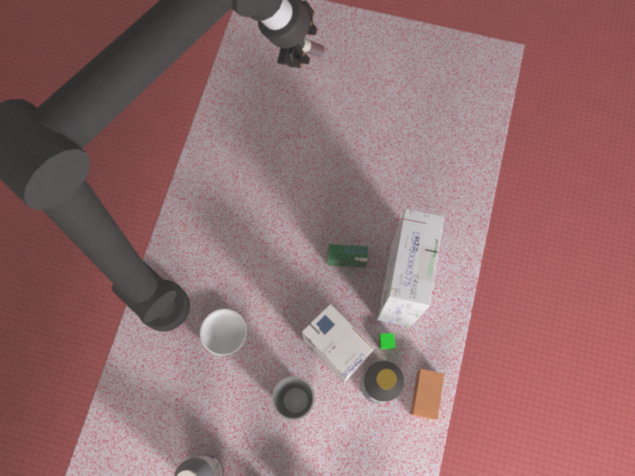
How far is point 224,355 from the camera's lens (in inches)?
42.72

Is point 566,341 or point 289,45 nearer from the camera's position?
point 289,45

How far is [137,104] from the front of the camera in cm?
222.4

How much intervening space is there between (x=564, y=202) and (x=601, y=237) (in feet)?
0.538

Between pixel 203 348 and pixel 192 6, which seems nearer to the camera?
pixel 192 6

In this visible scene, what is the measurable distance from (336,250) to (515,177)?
122.3cm

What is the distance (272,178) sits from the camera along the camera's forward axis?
47.65 inches

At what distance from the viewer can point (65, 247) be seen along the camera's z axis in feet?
6.797

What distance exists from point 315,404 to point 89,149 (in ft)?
4.847

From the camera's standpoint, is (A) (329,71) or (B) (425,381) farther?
(A) (329,71)

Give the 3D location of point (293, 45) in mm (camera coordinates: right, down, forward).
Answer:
(-31, -247, 794)

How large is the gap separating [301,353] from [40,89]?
5.479 ft

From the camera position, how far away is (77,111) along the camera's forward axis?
1.828 feet

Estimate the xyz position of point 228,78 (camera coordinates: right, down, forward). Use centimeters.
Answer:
(-18.4, -32.9, 127.5)

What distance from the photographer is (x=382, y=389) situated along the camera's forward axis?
0.967 m

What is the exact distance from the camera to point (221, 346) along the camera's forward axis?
3.650ft

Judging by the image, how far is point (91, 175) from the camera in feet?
7.041

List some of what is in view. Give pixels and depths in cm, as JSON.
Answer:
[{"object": "bowl", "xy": [223, 332], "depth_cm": 112.0}]
